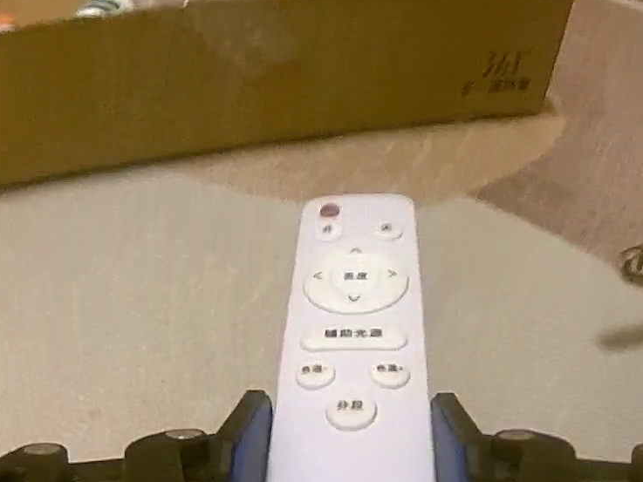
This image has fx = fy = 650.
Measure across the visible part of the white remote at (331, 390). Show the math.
Physical span ≈ 3.5 cm
Edges: (277, 390), (427, 390)
Span in the image = 427 - 277 = 150 px
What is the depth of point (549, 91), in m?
0.318
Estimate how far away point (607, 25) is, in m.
0.402
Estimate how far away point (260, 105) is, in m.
0.238
